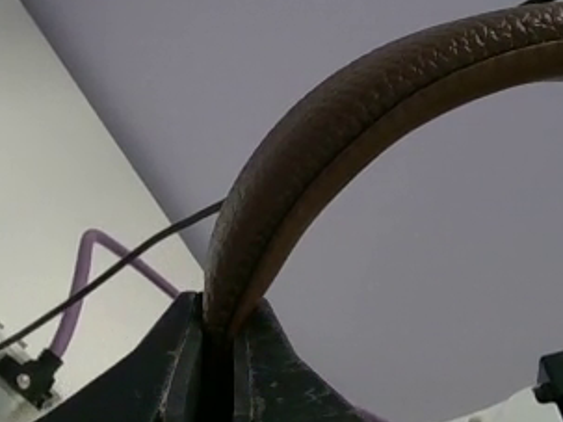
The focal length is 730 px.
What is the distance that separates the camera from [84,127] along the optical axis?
0.868 metres

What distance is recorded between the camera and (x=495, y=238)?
0.798 metres

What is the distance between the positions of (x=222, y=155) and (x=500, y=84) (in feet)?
2.526

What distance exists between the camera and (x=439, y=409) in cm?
85.7

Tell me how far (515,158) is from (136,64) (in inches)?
17.98

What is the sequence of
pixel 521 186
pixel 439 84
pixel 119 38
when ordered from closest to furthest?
pixel 439 84 < pixel 521 186 < pixel 119 38

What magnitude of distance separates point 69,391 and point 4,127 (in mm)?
295

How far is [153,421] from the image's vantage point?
80mm

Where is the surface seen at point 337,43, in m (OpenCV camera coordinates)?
(0.060, -0.183, 0.805)

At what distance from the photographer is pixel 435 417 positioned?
85.9 centimetres

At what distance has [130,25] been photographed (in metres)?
0.881

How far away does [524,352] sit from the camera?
80.8cm

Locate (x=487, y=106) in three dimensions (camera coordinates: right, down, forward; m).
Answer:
(0.215, -0.108, 0.770)

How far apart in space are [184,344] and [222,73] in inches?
30.36

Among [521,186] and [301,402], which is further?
[521,186]

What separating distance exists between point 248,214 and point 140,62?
2.649ft

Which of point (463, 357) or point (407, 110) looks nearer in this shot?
point (407, 110)

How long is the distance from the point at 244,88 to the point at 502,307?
38.3 centimetres

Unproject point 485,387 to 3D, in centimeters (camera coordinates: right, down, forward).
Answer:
(23.2, 20.1, 83.1)

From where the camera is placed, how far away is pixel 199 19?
851mm

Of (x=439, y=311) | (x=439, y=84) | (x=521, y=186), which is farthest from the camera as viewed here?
(x=439, y=311)

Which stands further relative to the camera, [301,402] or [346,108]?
[346,108]

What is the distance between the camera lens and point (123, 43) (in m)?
0.889
